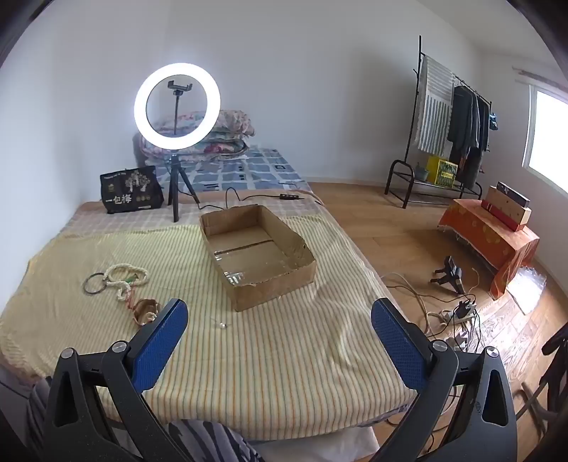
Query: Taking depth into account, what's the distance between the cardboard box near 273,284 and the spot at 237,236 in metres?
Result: 0.221 m
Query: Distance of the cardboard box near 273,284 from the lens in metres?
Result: 0.351 m
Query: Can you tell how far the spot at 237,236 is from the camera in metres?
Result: 0.535 m
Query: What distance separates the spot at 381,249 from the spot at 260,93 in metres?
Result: 1.488 m
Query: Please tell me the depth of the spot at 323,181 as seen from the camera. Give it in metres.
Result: 2.037 m
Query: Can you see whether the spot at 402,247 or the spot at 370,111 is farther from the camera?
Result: the spot at 370,111
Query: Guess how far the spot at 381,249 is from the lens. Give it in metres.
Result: 1.130 m
